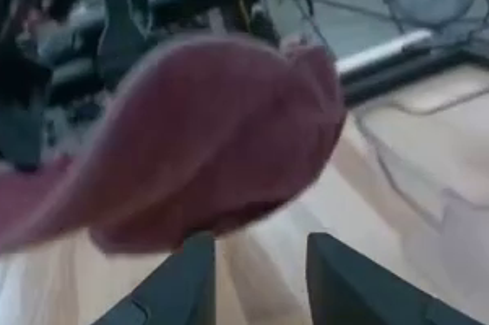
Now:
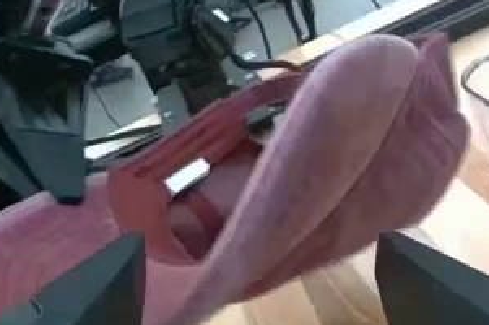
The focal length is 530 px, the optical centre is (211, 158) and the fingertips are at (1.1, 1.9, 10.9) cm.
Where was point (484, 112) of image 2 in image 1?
[372, 146]
